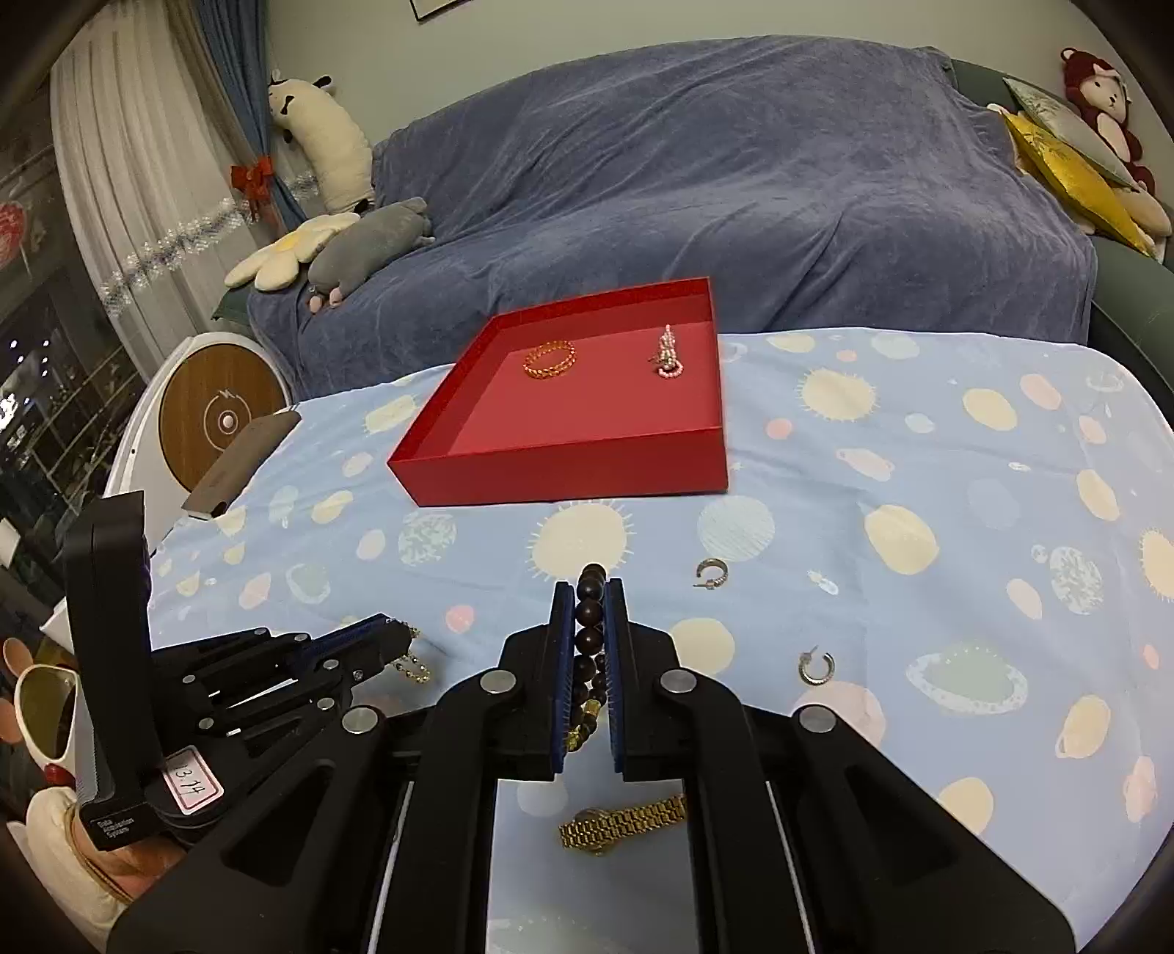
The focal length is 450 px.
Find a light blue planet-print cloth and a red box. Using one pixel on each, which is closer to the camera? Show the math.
Light blue planet-print cloth: pixel (952, 514), depth ≈ 20.6 cm
Red box: pixel (503, 452), depth ≈ 28.3 cm
Depths: 20.6 < 28.3
Answer: light blue planet-print cloth
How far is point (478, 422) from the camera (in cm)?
41.2
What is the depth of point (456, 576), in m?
0.28
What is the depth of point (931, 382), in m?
0.29
